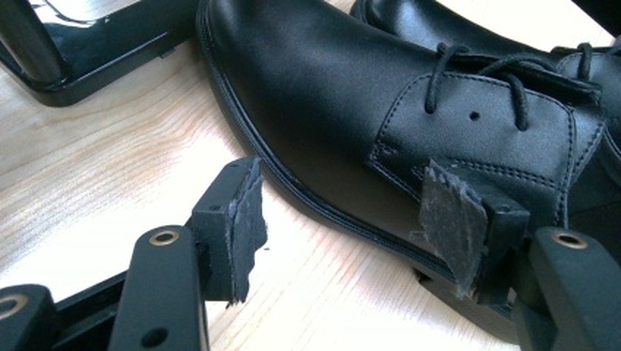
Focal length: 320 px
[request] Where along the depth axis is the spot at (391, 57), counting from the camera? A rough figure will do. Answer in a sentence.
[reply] From the viewpoint of this photo, the spot at (391, 57) is 5 inches away.
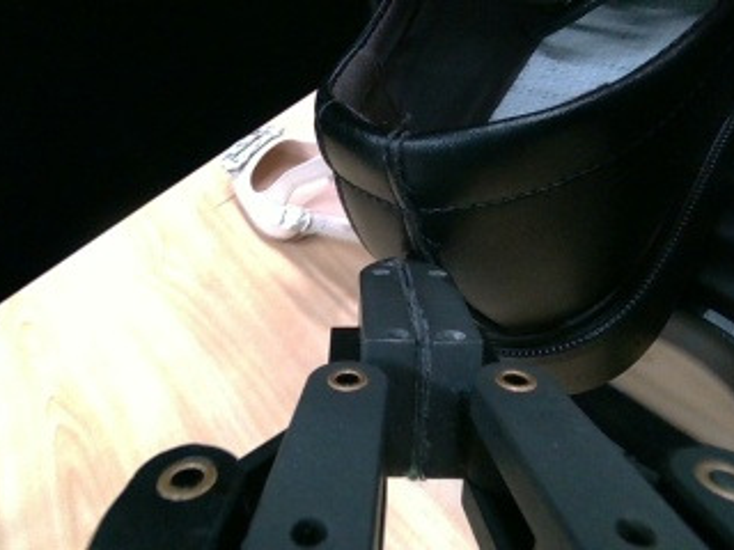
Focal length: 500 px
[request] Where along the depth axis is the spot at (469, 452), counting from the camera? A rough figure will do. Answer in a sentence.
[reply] From the viewpoint of this photo, the spot at (469, 452) is 3 inches away.
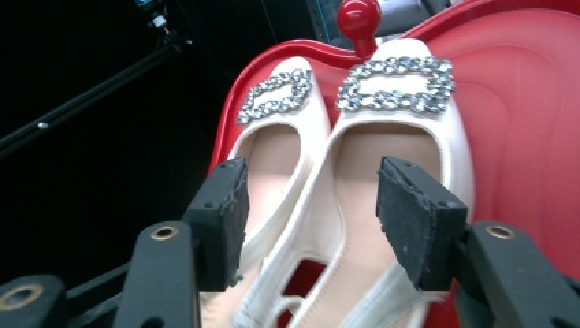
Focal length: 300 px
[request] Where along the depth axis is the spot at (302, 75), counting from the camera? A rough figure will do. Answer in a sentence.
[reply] From the viewpoint of this photo, the spot at (302, 75) is 8 inches away.
